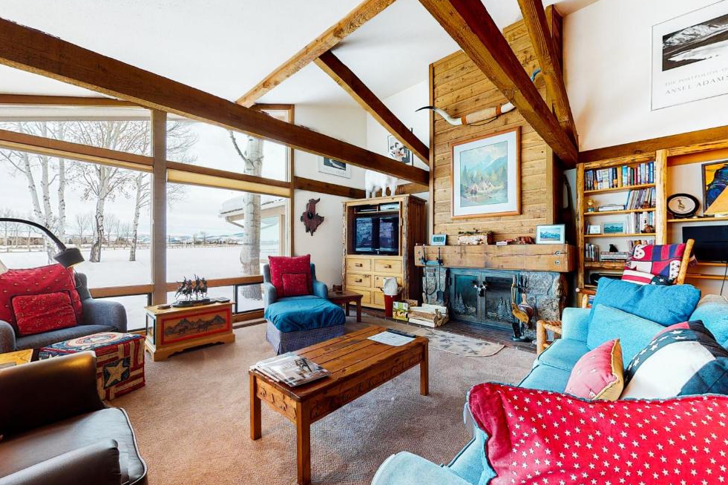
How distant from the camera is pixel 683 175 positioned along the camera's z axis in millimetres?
2966

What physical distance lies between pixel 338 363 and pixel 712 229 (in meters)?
3.69

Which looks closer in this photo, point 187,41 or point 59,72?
point 59,72

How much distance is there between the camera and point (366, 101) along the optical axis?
12.3 ft

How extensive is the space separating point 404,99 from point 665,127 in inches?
142

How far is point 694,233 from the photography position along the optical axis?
9.43ft

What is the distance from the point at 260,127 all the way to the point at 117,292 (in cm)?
252

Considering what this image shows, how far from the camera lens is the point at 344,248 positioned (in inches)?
209

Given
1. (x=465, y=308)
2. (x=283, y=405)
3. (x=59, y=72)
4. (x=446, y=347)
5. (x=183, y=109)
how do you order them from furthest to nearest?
(x=465, y=308) > (x=446, y=347) > (x=183, y=109) > (x=59, y=72) > (x=283, y=405)

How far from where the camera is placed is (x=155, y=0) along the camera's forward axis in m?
2.11

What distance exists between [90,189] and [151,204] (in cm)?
57

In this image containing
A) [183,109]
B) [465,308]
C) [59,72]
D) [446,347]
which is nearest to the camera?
[59,72]

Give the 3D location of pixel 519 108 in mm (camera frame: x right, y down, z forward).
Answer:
(1301, -1119, 2474)

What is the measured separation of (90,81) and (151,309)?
2.12 metres

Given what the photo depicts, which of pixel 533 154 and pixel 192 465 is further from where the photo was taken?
pixel 533 154

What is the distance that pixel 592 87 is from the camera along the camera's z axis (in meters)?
3.55

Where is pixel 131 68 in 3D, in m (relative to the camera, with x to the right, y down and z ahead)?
(-1.60, -1.20, 2.09)

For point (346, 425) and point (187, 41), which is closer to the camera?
point (346, 425)

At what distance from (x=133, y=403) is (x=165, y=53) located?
9.70 ft

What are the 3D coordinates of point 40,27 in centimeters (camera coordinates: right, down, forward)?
(-232, -154, 219)

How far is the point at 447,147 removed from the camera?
180 inches

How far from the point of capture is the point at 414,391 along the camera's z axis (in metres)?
2.27

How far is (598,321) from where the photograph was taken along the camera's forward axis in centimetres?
182
